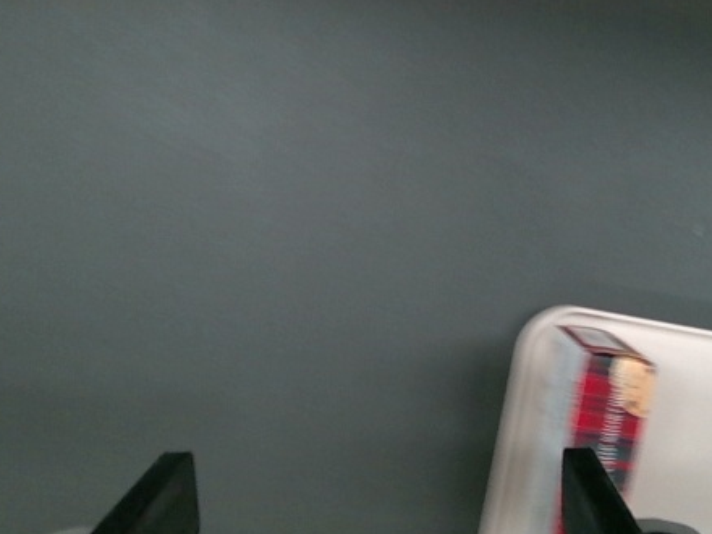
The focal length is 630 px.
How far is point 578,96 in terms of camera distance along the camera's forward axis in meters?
0.387

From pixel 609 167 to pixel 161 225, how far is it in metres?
0.289

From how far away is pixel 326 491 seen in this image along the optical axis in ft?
1.380

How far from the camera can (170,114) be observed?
0.403 meters

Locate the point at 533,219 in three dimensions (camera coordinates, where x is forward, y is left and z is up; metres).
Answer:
(0.394, -0.114, 0.031)

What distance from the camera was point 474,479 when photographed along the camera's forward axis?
413 mm

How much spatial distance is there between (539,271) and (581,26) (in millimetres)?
159

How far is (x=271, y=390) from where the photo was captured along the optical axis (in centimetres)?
41.6

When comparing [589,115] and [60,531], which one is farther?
[60,531]

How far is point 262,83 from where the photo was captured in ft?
1.304

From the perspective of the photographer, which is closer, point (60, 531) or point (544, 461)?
point (544, 461)

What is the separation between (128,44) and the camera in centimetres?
40.0

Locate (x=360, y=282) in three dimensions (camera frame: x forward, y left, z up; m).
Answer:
(0.406, -0.003, -0.010)

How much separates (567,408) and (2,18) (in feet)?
1.324

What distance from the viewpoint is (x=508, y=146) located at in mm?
392

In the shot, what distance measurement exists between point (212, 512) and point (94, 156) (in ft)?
0.791

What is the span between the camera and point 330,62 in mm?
394

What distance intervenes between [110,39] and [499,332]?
30.5 centimetres

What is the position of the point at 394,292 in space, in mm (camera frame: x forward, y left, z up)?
(405, -25, -16)

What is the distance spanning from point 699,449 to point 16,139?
48.2cm
